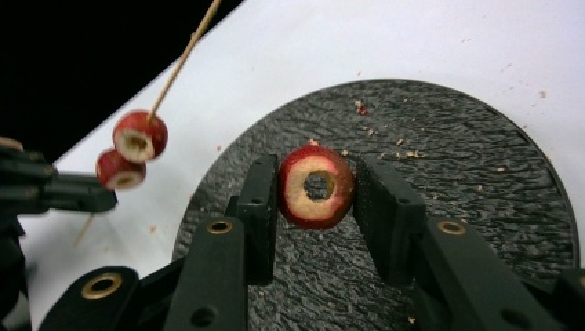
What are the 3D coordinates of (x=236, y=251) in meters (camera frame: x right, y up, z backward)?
(-0.011, -0.018, -0.062)

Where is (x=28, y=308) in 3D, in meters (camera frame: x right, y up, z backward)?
(-0.227, -0.124, -0.257)

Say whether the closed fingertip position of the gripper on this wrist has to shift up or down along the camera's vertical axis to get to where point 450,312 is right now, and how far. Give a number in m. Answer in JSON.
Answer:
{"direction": "down", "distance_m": 0.020}

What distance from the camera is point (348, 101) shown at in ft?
0.719

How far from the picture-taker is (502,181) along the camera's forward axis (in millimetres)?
140

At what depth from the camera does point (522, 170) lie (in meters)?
0.137

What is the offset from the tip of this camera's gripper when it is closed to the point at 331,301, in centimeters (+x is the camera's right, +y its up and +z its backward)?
(1.1, -6.0, -3.4)

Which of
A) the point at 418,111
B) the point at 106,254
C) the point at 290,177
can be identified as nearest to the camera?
the point at 290,177

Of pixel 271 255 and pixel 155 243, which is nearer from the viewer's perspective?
pixel 271 255

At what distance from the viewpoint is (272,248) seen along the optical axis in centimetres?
8.1

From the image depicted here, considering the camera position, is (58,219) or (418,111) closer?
(418,111)

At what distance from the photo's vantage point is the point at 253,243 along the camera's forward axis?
0.246 ft

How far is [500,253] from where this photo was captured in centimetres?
12.5

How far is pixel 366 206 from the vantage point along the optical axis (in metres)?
0.093

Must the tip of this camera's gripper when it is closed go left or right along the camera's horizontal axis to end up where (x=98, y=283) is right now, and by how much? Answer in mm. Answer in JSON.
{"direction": "left", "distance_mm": 46}

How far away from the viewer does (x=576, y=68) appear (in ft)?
0.591

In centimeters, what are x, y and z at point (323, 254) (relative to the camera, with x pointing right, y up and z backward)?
(1.8, -4.9, -16.5)

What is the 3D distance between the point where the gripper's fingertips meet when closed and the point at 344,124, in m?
0.110

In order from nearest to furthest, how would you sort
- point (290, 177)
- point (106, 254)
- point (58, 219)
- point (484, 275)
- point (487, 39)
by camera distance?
point (484, 275) → point (290, 177) → point (487, 39) → point (106, 254) → point (58, 219)

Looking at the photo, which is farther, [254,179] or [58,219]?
[58,219]

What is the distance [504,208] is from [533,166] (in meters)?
0.024

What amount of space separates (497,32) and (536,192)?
0.157 m

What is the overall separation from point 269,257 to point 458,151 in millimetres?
132

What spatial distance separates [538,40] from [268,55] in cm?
25.8

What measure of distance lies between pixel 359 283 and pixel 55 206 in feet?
0.711

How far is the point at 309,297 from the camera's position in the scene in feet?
0.500

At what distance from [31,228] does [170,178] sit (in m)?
0.204
